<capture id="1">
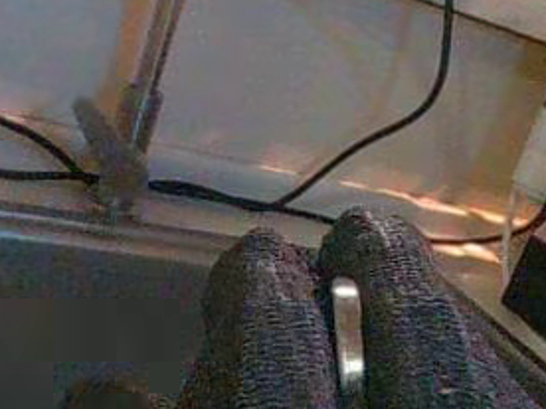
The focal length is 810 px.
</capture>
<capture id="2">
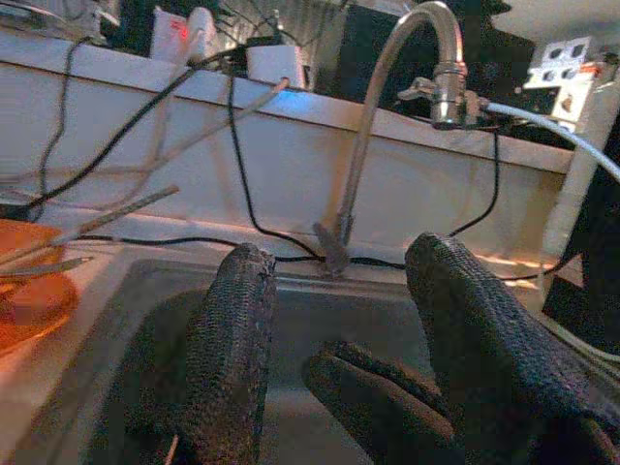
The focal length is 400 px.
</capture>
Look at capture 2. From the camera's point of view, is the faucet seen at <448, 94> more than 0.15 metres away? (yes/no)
yes
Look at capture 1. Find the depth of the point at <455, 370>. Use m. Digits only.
0.068
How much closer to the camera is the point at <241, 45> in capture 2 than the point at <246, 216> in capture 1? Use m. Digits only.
0.121
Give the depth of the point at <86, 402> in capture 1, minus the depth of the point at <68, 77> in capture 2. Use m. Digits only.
-0.315
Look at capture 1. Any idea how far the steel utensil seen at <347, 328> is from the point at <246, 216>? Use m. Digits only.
0.525
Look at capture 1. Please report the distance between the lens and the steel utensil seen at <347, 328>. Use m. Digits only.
0.077
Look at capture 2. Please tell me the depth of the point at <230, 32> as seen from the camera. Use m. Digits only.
0.533
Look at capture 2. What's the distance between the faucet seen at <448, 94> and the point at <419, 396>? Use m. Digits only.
0.271
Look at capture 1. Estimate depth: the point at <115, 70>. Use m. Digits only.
0.536
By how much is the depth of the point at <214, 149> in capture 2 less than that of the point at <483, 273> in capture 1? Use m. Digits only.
0.170
